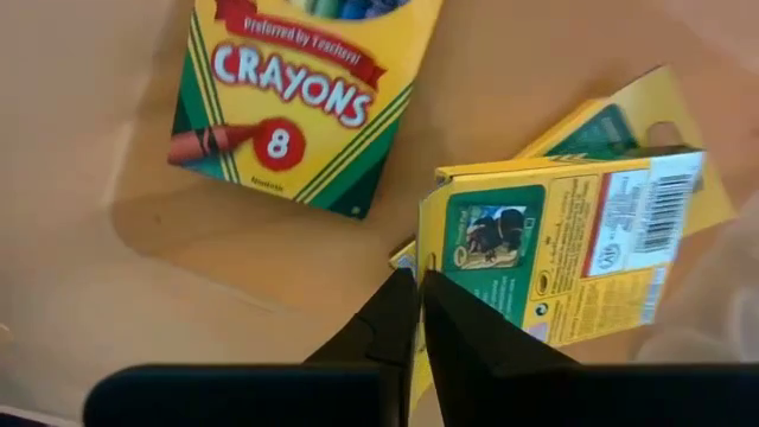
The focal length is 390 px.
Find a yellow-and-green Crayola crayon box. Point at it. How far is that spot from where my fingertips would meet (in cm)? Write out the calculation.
Where the fingertips would meet: pixel (418, 284), depth ≈ 11.0 cm
Yellow-and-green Crayola crayon box: pixel (297, 84), depth ≈ 12.1 cm
Ahead = object depth − fingertip depth = 12.1 − 11.0 = 1.1 cm
Right of the fingertips ≈ -3.7 cm
Down from the fingertips ≈ -6.1 cm
Total distance = √(ahead² + right² + down²) = √(1.1² + (-3.7)² + (-6.1)²) = 7.2 cm
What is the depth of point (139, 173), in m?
0.139
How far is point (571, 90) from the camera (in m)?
0.139
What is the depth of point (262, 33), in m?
0.116
